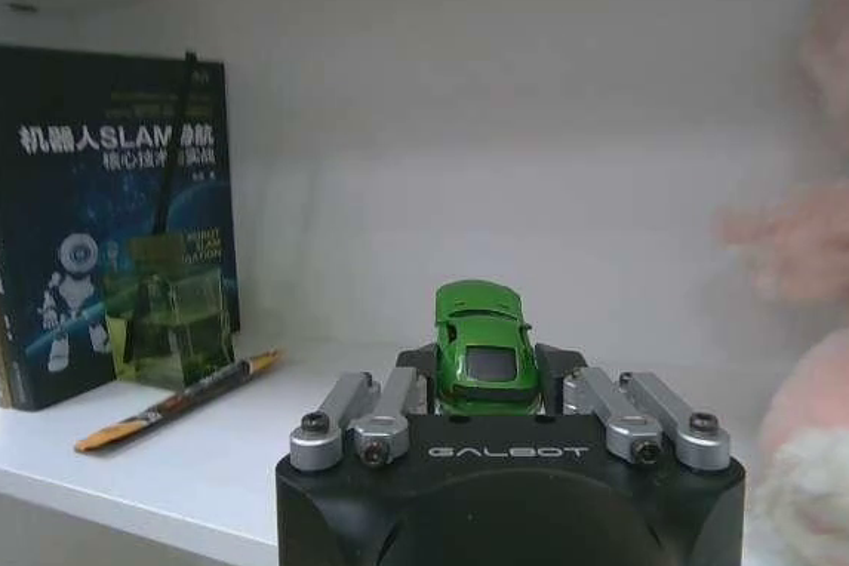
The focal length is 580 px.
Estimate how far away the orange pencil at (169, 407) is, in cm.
37.8
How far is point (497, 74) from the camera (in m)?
0.419
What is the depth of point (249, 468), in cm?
31.5
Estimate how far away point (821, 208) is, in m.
0.268
